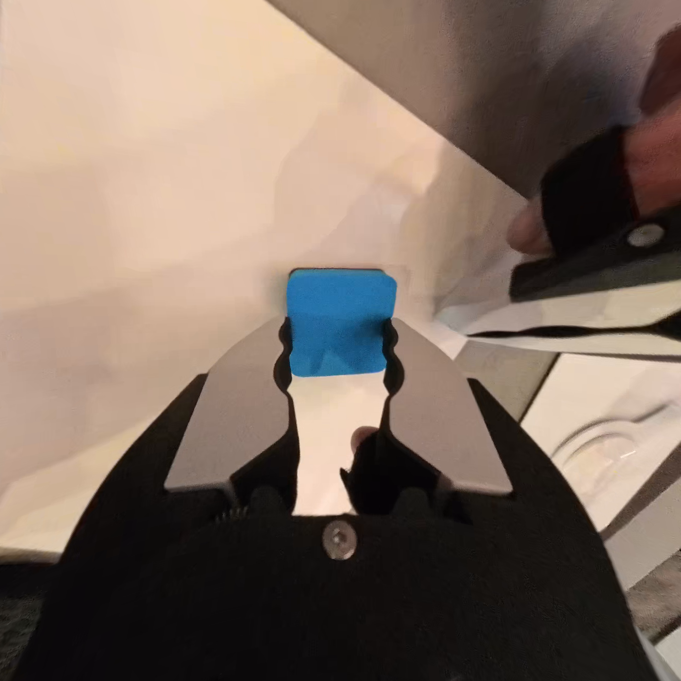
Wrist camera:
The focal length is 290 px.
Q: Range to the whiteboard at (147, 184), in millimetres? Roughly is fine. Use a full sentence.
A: The whiteboard at (147, 184) lies at roughly 118mm from the camera.
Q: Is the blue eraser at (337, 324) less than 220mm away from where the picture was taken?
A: Yes
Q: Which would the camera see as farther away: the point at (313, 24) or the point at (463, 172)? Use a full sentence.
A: Comparing the point at (313, 24) with the point at (463, 172), the object at greater depth is the point at (463, 172).
